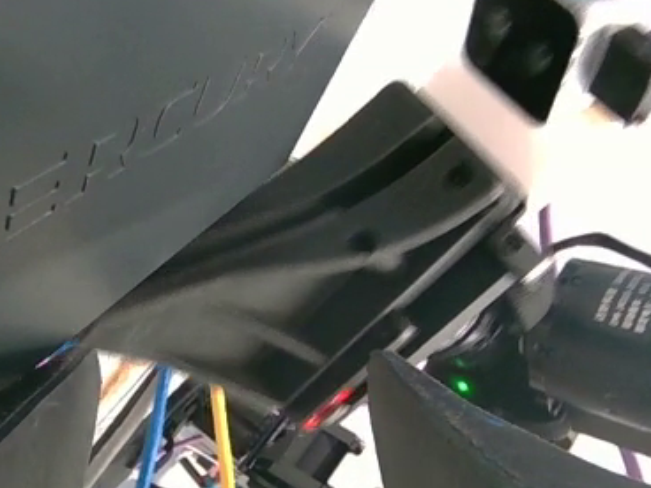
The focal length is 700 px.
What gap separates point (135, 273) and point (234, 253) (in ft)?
0.139

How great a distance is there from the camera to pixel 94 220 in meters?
0.111

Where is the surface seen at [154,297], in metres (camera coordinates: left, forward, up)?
(0.045, 0.178, -0.014)

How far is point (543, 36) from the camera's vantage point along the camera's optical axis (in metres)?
0.210

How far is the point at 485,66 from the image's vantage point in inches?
9.23

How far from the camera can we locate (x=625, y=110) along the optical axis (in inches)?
8.34

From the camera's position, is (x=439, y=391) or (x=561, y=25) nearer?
(x=439, y=391)

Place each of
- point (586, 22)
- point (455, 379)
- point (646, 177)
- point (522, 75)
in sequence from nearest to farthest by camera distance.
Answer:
1. point (586, 22)
2. point (522, 75)
3. point (455, 379)
4. point (646, 177)

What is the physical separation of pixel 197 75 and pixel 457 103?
15.3cm

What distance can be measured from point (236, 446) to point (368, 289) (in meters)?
0.404

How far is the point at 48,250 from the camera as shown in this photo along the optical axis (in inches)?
4.05

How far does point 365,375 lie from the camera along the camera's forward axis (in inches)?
8.74

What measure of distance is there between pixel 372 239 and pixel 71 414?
104mm

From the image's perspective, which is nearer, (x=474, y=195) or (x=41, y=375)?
(x=41, y=375)

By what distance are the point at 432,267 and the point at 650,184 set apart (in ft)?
1.828

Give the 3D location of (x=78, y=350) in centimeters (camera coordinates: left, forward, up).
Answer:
(4.8, 13.1, -2.1)

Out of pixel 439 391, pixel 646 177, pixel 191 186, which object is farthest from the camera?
pixel 646 177

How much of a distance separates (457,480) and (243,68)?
0.260 feet

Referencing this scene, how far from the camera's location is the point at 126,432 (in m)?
0.394

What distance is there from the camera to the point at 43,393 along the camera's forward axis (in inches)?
4.15

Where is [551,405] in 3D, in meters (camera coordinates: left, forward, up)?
(-0.094, 0.303, -0.069)

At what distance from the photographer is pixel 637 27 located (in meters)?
0.199

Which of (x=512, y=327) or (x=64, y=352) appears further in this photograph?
(x=512, y=327)
